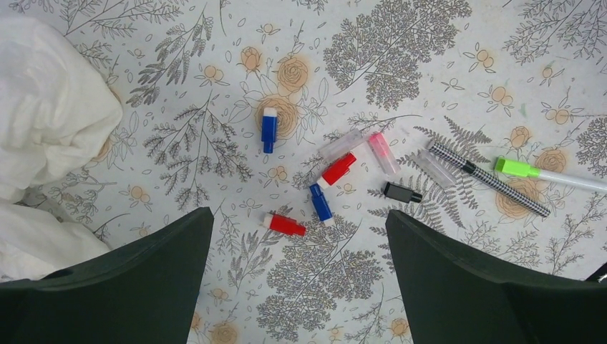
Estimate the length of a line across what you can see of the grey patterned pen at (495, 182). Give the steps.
Actual size ≈ 12.9 cm
Opposite edges: (429, 144), (549, 214)
Size in the image = √((549 − 429)² + (214 − 144)²) = 139 px
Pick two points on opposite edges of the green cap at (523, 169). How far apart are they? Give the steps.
Actual size ≈ 3.8 cm
Opposite edges: (496, 164), (539, 173)
Size in the image = √((539 − 496)² + (173 − 164)²) = 44 px
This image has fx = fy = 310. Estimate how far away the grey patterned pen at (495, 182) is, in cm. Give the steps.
Depth = focal length × actual size ÷ size in the image = 310 × 12.9 ÷ 139 = 28.8 cm
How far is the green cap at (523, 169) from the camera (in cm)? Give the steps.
Depth = focal length × actual size ÷ size in the image = 310 × 3.8 ÷ 44 = 26.8 cm
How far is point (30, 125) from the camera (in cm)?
24.5
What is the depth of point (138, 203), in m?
0.30
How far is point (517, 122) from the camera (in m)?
0.27
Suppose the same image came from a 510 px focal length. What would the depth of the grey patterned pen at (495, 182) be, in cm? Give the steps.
Depth = focal length × actual size ÷ size in the image = 510 × 12.9 ÷ 139 = 47.3 cm
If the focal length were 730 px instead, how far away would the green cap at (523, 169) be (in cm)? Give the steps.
Depth = focal length × actual size ÷ size in the image = 730 × 3.8 ÷ 44 = 63.0 cm
